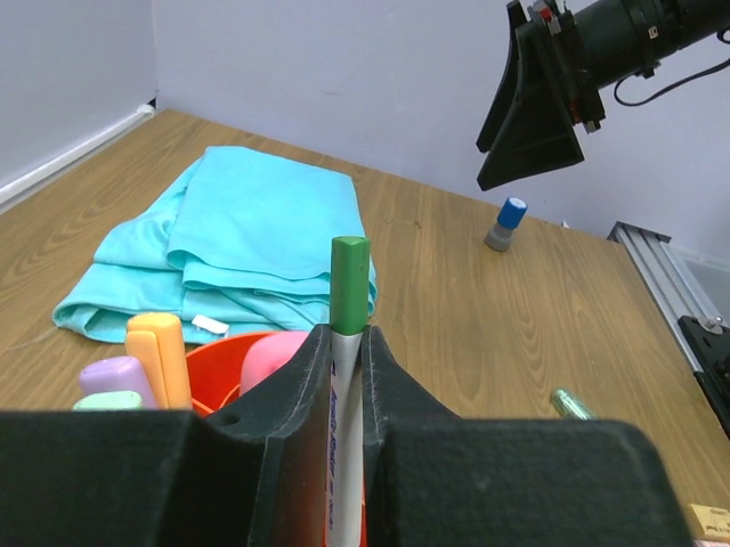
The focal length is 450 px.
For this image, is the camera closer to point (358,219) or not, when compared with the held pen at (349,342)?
No
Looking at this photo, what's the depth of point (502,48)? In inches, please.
22.9 inches
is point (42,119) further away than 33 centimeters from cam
Yes
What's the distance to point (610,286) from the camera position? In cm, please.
57.1 centimeters
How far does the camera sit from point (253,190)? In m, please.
0.495 meters
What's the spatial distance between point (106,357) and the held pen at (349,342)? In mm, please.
262 millimeters
